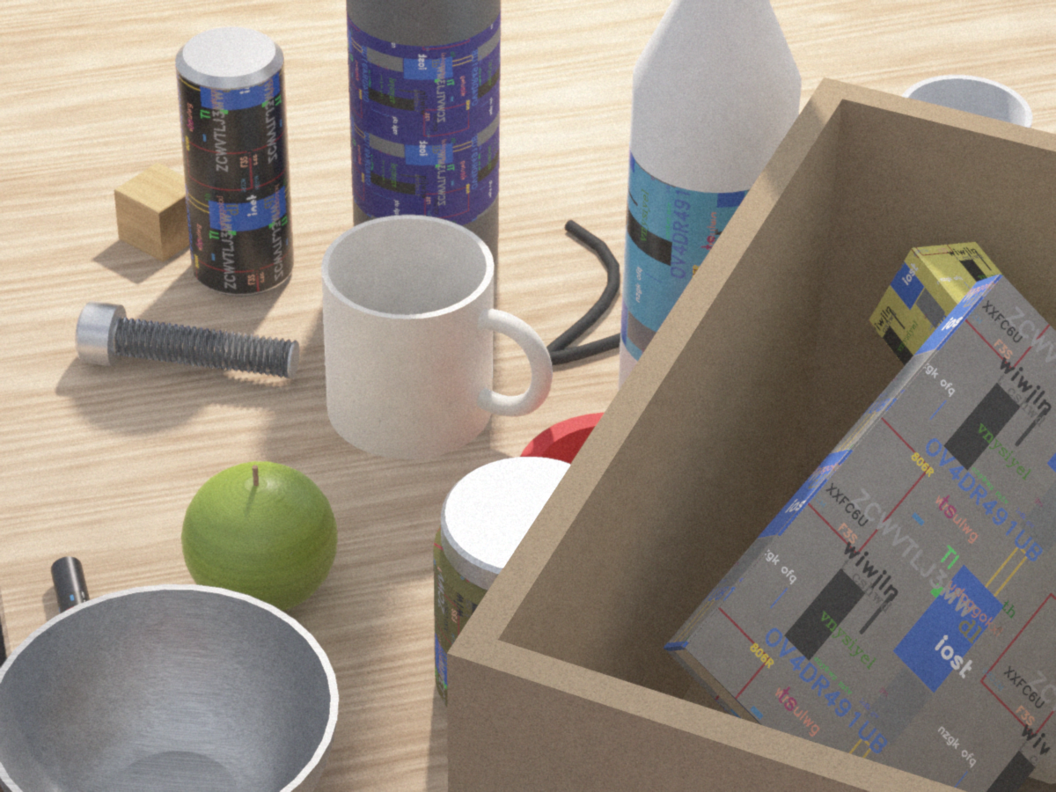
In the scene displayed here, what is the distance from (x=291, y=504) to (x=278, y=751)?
4.43 inches

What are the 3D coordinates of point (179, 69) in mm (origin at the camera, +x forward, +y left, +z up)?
(1328, 169, 159)

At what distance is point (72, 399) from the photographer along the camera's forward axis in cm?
133.8

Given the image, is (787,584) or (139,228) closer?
(787,584)

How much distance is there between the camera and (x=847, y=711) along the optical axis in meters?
1.029

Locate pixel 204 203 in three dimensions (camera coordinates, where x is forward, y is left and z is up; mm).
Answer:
(1365, 162, 96)

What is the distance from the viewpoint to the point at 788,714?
102.1 cm

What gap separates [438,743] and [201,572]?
0.130 meters

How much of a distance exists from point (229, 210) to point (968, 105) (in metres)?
0.377

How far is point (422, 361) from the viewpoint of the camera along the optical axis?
1.269 metres

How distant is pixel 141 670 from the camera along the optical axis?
116.1 centimetres

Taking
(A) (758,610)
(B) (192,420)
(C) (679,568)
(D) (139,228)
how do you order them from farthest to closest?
(D) (139,228) > (B) (192,420) > (C) (679,568) > (A) (758,610)

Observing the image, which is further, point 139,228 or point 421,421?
point 139,228

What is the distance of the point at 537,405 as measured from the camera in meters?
1.290

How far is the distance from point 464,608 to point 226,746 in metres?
0.122

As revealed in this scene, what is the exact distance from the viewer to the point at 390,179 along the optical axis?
136.5cm

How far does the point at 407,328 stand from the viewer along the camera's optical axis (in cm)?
125.6
